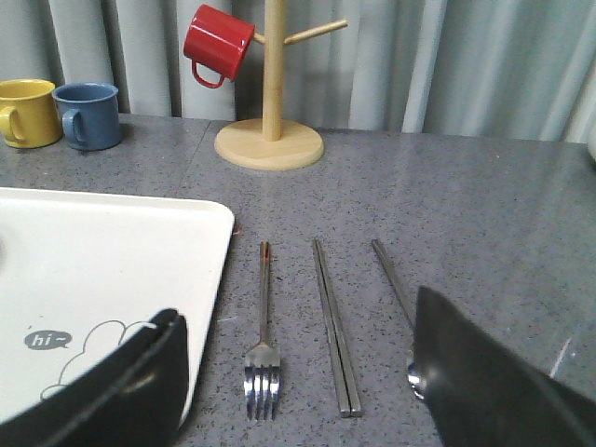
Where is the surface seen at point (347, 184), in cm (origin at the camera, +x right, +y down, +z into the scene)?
(6.4, -3.4, 55.4)

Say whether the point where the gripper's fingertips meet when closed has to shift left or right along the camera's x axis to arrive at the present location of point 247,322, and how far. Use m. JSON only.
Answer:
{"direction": "left", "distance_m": 0.040}

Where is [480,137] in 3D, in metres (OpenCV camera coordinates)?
(0.285, -0.115, 0.707)

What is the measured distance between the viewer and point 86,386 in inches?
3.10

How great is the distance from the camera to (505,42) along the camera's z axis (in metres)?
0.641

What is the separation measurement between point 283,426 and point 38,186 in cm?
38.2

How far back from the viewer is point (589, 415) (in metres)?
0.067

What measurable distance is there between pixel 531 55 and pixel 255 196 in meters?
0.465

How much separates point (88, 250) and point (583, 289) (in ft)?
1.466

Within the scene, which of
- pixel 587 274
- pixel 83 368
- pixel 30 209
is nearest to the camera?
pixel 83 368

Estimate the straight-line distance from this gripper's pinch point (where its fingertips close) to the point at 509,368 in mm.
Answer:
50

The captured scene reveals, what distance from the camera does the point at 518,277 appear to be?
0.426 meters

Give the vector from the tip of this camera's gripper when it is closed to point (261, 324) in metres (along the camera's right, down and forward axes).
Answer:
(-0.029, 0.054, 0.238)

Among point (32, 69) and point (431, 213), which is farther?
point (32, 69)

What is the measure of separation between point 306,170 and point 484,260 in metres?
0.236

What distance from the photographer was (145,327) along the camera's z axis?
0.102 metres

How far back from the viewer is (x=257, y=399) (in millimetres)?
301

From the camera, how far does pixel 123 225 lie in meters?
0.450

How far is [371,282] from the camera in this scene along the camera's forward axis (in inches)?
15.97

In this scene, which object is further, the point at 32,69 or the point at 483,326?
the point at 32,69

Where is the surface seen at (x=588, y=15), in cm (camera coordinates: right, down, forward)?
(39.9, -26.9, 62.7)

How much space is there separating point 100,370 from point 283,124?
60.6 cm

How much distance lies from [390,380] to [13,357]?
25.9 cm

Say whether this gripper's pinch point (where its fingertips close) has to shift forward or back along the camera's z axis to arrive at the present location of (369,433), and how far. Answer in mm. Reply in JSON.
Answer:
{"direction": "forward", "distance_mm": 171}

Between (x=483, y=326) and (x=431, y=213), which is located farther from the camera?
(x=431, y=213)

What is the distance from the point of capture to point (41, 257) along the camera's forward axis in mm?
404

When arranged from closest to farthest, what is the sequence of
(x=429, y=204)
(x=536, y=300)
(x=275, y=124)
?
(x=536, y=300) → (x=429, y=204) → (x=275, y=124)
